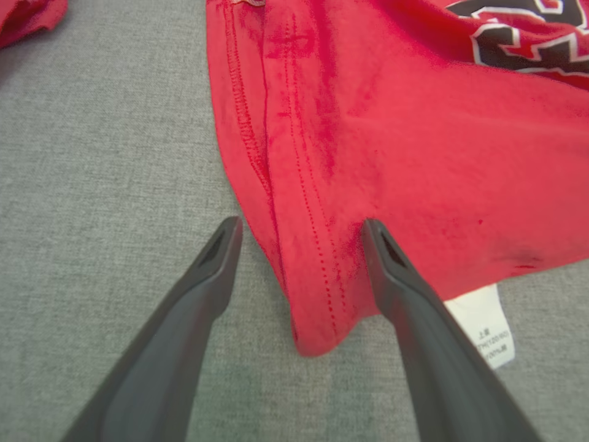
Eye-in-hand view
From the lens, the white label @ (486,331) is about 4.7 inches away.
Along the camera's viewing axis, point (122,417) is 2.1 inches out.
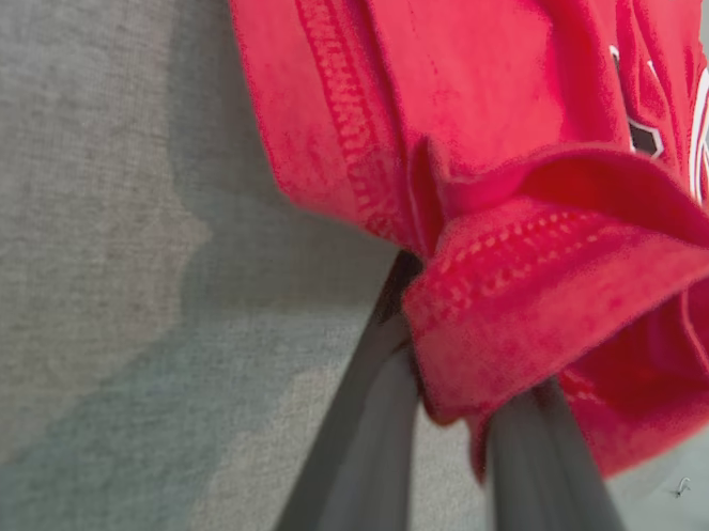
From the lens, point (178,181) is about 4.2 inches away.
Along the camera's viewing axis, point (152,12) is 3.9 inches out.
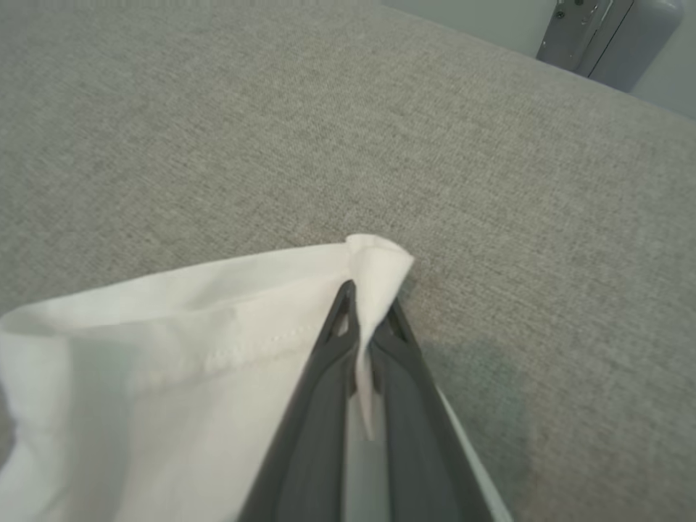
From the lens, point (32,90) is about 5.6 inches away.
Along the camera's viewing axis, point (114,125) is 5.2 inches out.
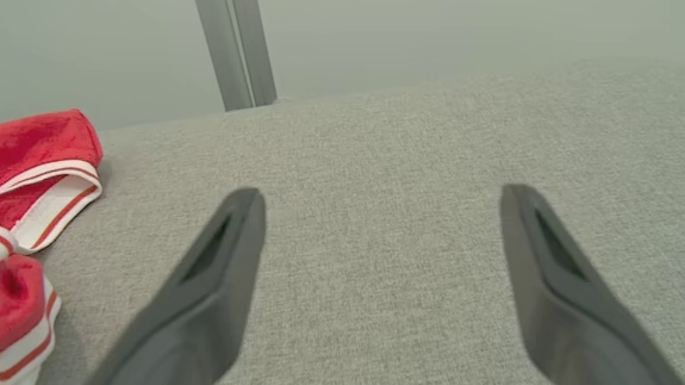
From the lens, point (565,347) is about 3.1 inches away.
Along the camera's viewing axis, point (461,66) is 31.3 inches out.
